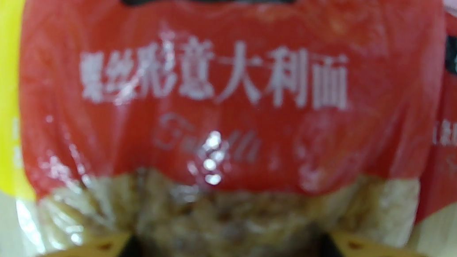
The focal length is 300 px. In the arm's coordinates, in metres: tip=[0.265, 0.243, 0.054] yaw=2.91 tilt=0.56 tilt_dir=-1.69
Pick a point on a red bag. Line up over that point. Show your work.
Red bag: at (229, 70)
Going straight down, the gripper lands at: (236, 255)
Gap right in the image ≈ 0.000 m
Gap up in the image ≈ 0.057 m
Image right, in the arm's axes = (cos(yaw), sin(yaw)) = (cos(2.91), sin(2.91)) = (-0.973, 0.230)
Image up, in the arm's axes = (-sin(yaw), cos(yaw)) = (-0.230, -0.973)
Move = gap right * image right + gap up * image up = 0.000 * (-0.973, 0.230) + 0.057 * (-0.230, -0.973) = (-0.013, -0.055) m
New position = tip + move = (0.265, 0.243) + (-0.013, -0.055) = (0.252, 0.188) m
Length of the move = sqrt((-0.013)^2 + (-0.055)^2) = 0.057 m
Already lined up (within 0.02 m)? 0.057 >= 0.02, so no
